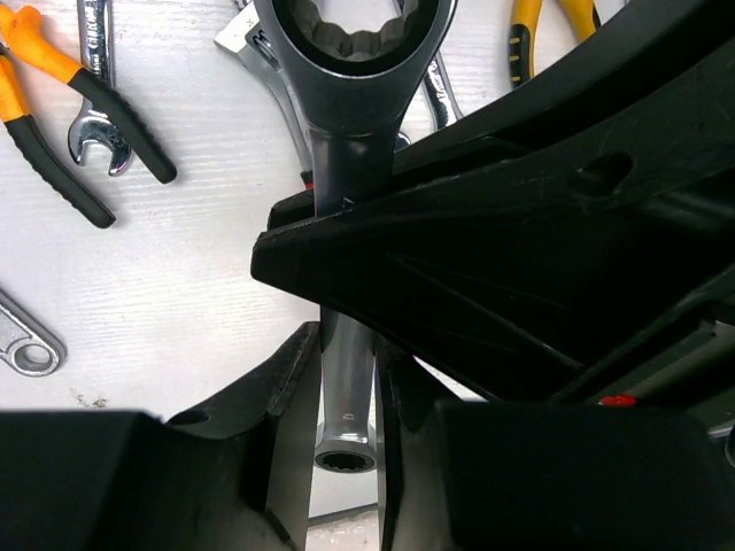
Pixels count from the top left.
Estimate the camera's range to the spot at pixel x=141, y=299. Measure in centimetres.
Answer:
~25.8cm.
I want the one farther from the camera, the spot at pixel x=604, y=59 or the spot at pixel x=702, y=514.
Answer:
The spot at pixel x=604, y=59.
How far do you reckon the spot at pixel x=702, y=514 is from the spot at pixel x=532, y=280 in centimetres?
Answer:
~5.9cm.
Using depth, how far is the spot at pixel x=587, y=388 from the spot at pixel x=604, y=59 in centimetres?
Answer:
~6.5cm.
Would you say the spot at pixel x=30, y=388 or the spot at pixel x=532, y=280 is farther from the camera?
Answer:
The spot at pixel x=30, y=388.
